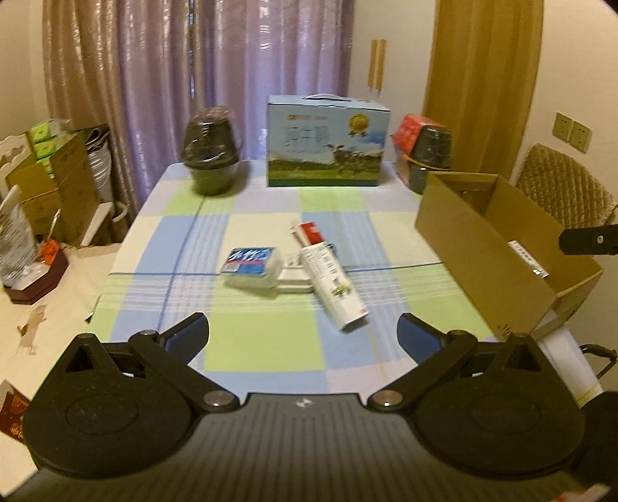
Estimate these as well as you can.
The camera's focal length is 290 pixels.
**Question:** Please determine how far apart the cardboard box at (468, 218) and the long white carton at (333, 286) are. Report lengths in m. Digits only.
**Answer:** 0.24

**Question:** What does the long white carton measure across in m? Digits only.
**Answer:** 0.05

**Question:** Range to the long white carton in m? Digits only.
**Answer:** 0.38

